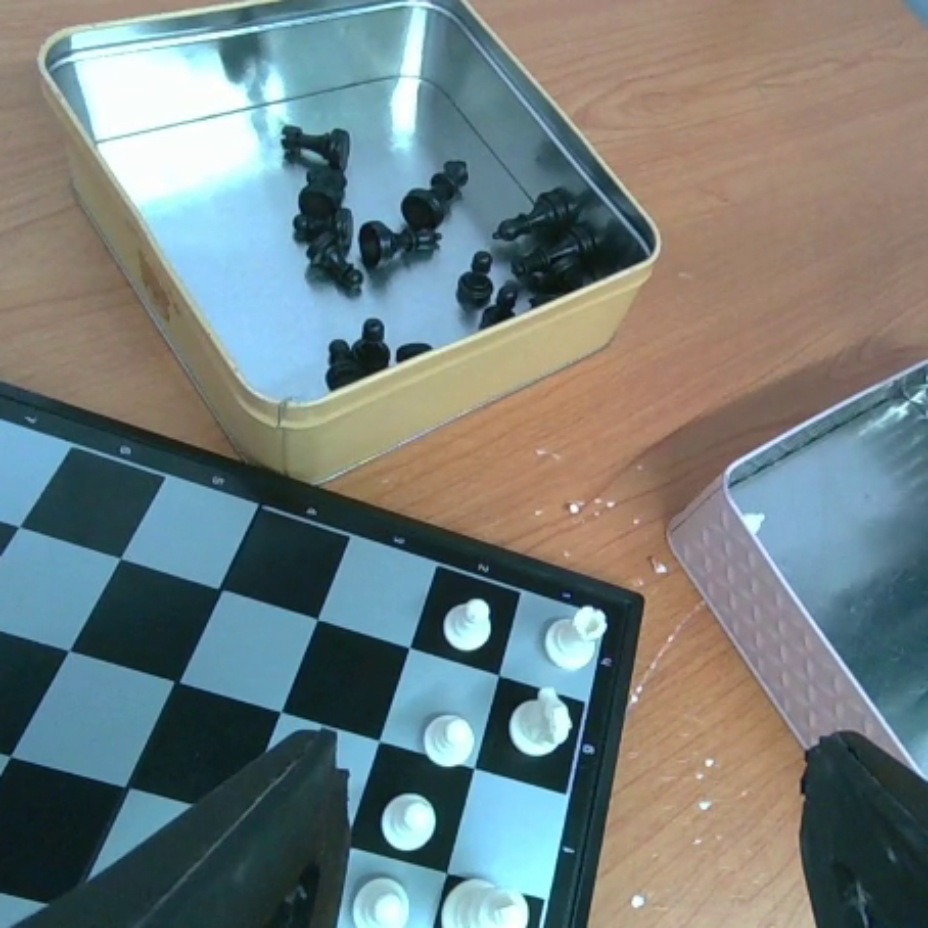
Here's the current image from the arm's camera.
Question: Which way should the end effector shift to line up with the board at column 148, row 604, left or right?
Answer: left

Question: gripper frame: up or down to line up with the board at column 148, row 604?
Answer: down

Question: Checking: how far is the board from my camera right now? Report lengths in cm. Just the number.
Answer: 24.9

